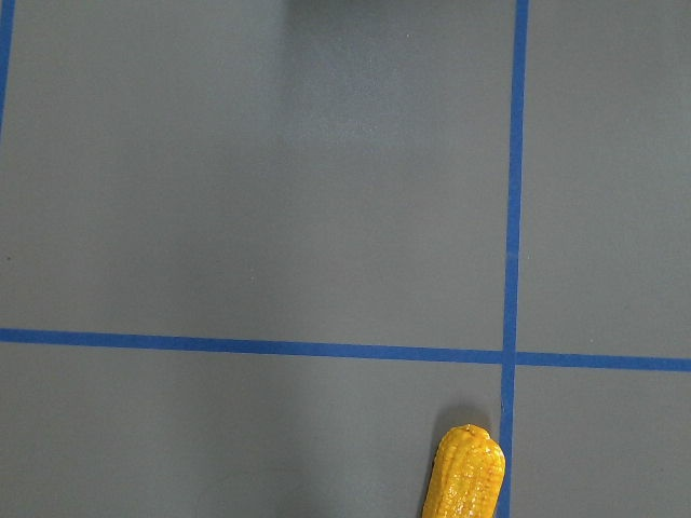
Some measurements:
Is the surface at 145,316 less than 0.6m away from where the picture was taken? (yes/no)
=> yes
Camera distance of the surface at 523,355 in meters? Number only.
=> 0.385
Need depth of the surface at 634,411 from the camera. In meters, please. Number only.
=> 0.386
